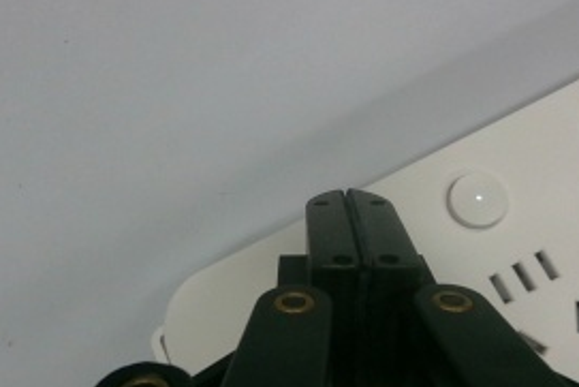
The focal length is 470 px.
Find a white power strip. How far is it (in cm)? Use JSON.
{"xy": [543, 240], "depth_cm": 11.6}
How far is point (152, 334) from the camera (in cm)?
15.2
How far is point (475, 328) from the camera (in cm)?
7.0
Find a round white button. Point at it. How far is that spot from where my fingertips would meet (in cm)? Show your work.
Where the fingertips would meet: at (353, 258), depth ≈ 11.2 cm
Round white button: at (477, 197), depth ≈ 11.8 cm
Forward = object depth − fingertip depth = 11.8 − 11.2 = 0.6 cm
Right of the fingertips ≈ 3.2 cm
Down from the fingertips ≈ -1.5 cm
Total distance = √(forward² + right² + down²) = √(0.6² + 3.2² + (-1.5)²) = 3.6 cm
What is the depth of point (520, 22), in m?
0.166
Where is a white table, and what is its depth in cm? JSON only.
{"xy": [73, 155], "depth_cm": 17.2}
